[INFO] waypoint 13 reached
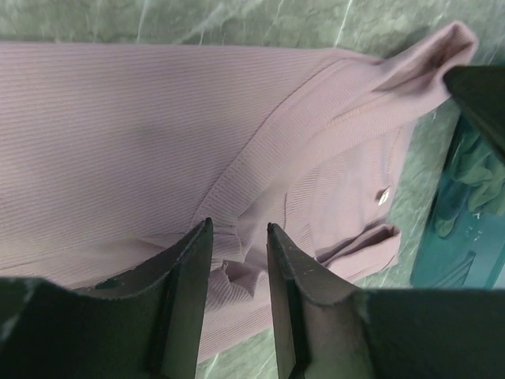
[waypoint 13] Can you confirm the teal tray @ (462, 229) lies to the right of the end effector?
Yes

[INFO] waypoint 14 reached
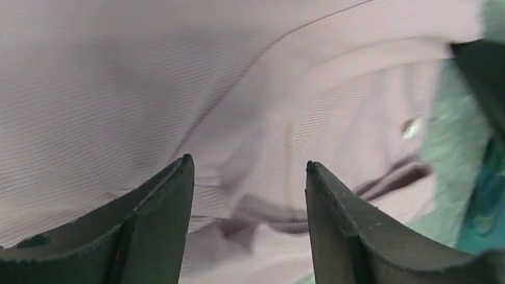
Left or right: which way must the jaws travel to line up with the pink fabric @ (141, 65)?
Left

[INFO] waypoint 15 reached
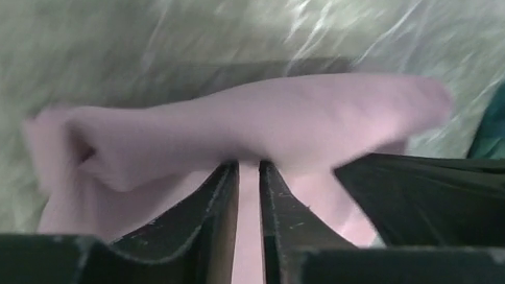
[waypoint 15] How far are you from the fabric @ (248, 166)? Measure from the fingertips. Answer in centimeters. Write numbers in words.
Three centimetres

